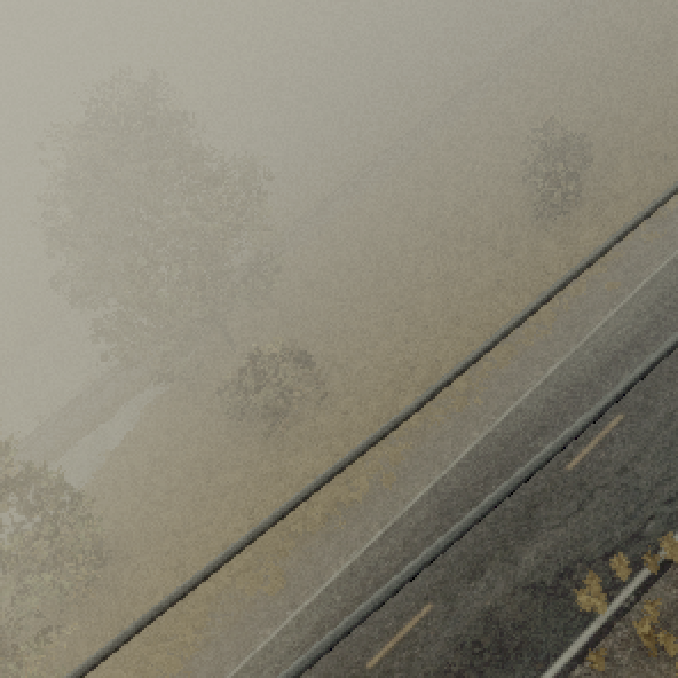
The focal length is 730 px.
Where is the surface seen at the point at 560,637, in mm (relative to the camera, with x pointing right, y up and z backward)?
(4715, -6414, -15287)

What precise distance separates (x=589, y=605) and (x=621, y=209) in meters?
19.7

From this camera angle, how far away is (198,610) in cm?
2172

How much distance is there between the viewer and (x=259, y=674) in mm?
18293

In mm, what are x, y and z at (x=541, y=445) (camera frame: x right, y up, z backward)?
(5590, -3095, -20941)

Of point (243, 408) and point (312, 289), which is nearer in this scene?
point (243, 408)

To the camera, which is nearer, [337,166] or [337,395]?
[337,395]

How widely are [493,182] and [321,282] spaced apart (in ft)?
32.9

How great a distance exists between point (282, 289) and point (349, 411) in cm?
1729

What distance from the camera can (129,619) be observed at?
23.9 meters

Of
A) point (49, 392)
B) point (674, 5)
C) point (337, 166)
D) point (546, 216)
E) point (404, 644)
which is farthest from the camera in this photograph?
point (337, 166)

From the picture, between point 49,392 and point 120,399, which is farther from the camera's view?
point 49,392

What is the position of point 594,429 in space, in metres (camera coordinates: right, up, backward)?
(6.81, -2.58, -20.45)

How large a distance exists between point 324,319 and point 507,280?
35.0 ft

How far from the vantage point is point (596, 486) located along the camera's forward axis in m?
18.6

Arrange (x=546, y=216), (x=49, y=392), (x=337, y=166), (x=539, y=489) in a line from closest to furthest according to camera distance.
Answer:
(x=539, y=489)
(x=546, y=216)
(x=49, y=392)
(x=337, y=166)

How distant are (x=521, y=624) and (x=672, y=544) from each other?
3.53 metres

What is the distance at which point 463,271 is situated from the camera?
33.3m

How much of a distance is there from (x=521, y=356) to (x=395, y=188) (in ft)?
83.9
